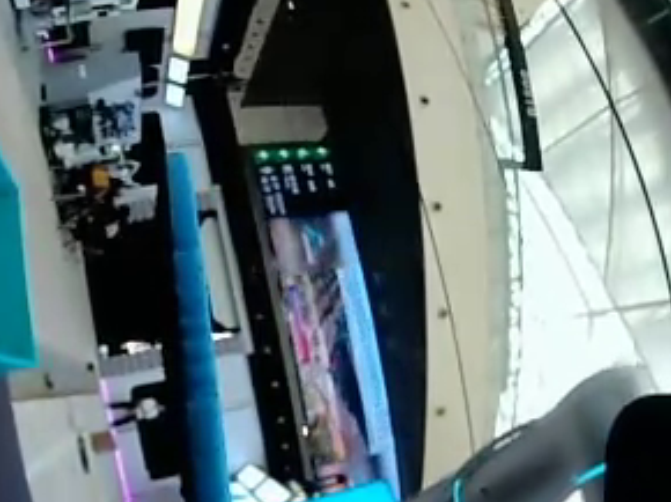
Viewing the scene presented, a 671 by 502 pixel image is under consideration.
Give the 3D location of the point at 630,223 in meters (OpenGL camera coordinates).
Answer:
(2.923, 0.468, -4.232)

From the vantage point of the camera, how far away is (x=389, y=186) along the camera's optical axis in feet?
21.911

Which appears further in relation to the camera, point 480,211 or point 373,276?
point 373,276

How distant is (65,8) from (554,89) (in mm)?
5795

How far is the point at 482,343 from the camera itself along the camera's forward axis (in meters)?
6.056

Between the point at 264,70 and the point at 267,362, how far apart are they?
449.5 cm

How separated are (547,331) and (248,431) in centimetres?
439.2

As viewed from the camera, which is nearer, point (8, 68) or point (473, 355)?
point (8, 68)

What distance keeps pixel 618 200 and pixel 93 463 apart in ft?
21.816

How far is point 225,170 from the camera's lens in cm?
728.2

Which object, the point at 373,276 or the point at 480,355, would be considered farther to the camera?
the point at 373,276

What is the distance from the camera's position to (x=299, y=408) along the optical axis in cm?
662.3

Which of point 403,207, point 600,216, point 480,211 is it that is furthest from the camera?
point 403,207

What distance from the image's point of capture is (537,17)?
4.964 m

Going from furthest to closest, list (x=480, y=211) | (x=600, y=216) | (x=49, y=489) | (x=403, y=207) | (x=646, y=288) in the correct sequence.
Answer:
(x=403, y=207) > (x=480, y=211) > (x=600, y=216) > (x=646, y=288) > (x=49, y=489)

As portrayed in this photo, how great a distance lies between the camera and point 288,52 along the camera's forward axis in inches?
281.93

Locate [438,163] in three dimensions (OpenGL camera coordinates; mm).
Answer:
(1291, 1125, -5970)

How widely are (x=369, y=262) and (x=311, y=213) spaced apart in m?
1.089

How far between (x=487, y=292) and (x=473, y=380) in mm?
1103

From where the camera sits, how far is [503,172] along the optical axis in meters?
5.698

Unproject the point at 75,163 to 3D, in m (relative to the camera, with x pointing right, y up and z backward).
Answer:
(-3.611, 1.453, -6.317)

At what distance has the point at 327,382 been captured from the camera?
265.85 inches

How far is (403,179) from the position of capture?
21.270 feet
